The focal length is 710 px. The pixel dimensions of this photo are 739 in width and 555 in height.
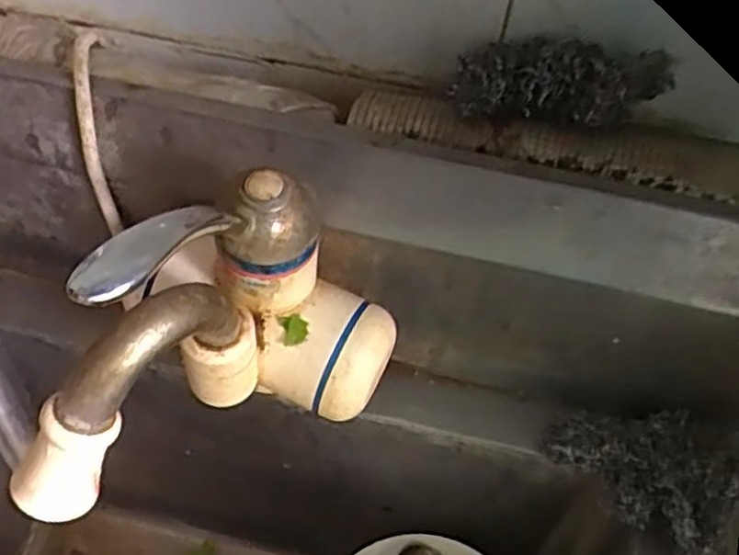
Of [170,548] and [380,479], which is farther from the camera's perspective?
[170,548]

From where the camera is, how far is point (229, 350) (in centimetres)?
31.6

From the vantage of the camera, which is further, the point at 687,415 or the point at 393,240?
the point at 687,415

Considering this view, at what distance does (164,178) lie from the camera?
0.392m

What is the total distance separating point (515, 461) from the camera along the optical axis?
1.432ft

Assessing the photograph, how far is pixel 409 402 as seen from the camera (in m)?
0.442

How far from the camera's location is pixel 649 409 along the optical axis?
431 mm

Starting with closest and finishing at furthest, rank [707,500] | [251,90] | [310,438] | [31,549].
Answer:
[707,500] → [251,90] → [310,438] → [31,549]

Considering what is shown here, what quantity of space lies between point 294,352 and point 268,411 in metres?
0.121

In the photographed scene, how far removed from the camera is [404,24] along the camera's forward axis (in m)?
0.500

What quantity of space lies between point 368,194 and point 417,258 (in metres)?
0.044

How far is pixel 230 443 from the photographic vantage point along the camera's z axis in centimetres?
50.3

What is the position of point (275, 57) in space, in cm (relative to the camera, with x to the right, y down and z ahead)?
(-6.0, -13.9, 44.8)

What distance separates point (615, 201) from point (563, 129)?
0.056 meters

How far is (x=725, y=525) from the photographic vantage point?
356 millimetres

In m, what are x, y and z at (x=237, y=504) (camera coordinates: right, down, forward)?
(-0.106, 0.183, 0.569)

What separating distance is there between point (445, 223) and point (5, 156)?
25.1cm

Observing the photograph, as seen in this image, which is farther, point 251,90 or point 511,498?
point 511,498

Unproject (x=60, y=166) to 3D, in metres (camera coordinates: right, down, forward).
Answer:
(-0.173, -0.062, 0.396)

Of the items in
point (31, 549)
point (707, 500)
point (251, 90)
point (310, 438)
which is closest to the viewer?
point (707, 500)

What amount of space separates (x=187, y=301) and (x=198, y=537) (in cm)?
39.8

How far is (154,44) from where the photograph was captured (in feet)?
1.488

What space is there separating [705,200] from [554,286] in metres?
0.090
